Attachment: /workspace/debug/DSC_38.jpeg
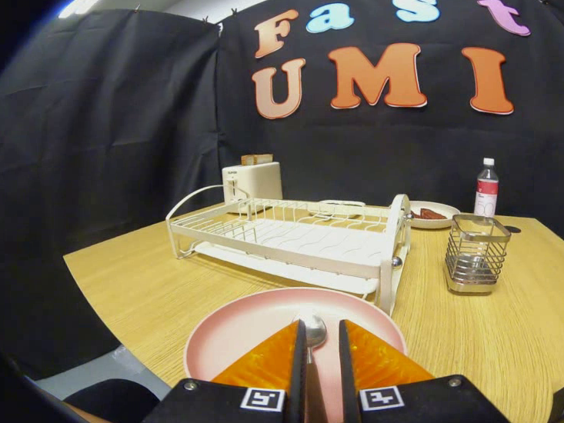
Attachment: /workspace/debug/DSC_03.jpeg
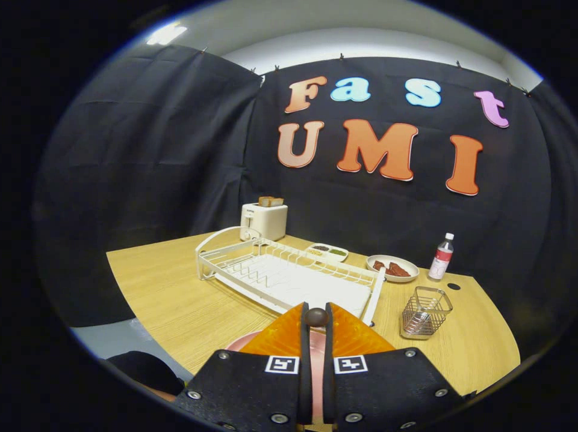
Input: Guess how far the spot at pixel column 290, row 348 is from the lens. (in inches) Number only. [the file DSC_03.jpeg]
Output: 3.1
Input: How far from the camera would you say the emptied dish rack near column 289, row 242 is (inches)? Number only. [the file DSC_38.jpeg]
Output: 18.0
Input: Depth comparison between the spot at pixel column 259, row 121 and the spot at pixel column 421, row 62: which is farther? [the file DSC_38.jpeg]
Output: spot at pixel column 259, row 121
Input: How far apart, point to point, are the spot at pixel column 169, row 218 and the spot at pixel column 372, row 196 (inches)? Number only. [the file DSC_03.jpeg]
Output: 38.6
